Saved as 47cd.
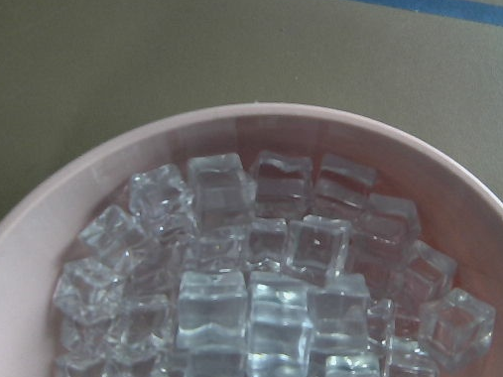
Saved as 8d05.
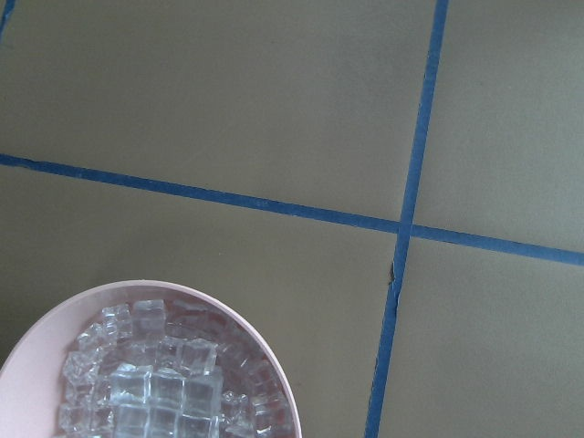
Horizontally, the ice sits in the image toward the left.
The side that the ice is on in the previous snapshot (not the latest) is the right.
